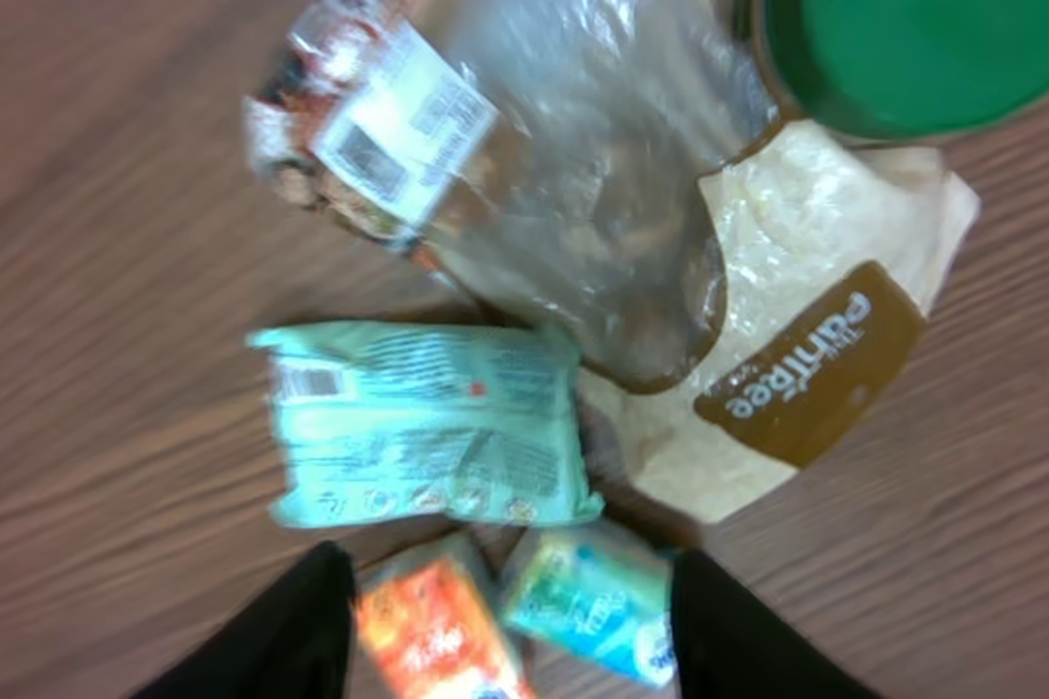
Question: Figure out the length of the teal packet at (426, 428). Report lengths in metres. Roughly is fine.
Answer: 0.11 meters.

